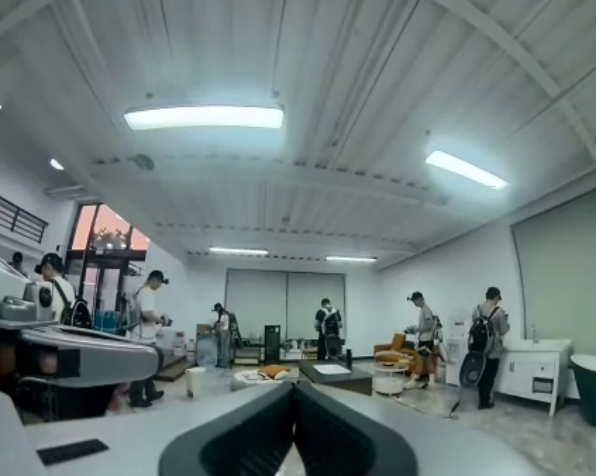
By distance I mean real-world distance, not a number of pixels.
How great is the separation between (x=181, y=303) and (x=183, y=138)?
4.597 meters

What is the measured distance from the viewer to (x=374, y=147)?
210.2 cm

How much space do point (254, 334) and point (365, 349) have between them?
3.109 metres

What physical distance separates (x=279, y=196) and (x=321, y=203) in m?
0.634

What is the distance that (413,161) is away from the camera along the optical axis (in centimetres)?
222.1

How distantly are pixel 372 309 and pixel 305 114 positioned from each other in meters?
5.356

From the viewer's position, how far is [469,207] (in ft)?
8.841

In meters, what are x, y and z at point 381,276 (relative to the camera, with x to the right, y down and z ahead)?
(2.384, 1.055, 5.775)

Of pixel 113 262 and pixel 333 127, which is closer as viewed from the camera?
pixel 333 127

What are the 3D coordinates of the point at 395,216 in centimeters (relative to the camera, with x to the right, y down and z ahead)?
(161.8, -40.3, 343.4)

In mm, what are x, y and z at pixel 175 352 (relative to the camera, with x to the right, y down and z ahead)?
(-3109, 2741, 4370)

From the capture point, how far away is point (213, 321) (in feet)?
16.573

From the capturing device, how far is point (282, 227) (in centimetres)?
402.7

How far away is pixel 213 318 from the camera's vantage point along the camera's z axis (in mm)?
5079

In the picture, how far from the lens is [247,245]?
4645 mm

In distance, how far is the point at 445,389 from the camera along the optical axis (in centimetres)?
242.9

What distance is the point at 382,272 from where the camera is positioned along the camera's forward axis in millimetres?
5735

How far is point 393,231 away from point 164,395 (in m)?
4.889

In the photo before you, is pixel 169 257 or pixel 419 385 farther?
pixel 169 257

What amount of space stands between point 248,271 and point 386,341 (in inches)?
167.30

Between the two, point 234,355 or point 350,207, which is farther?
point 234,355

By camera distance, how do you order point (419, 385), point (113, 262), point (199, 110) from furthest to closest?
point (113, 262)
point (419, 385)
point (199, 110)

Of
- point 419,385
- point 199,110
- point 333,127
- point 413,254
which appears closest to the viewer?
point 199,110
